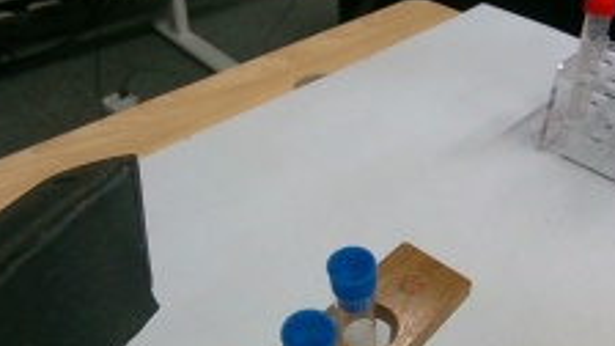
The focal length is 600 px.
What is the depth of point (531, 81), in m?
0.559
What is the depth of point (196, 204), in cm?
39.6
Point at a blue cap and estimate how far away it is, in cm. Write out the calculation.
Pixel: (311, 328)
Opposite edges: (284, 344), (336, 344)
Span in the image = 336 - 284 = 52 px
Physical span ≈ 1.5 cm
Distance from the camera = focal length · physical span / span in the image = 600 · 1.5 / 52 = 17.3 cm
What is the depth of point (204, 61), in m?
1.749
